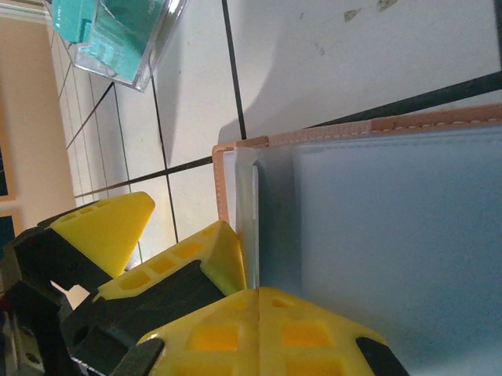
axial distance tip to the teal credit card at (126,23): 14.4 cm
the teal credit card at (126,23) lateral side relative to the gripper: left
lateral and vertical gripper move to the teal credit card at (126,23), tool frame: 7.8 cm to the left, 8.1 cm up
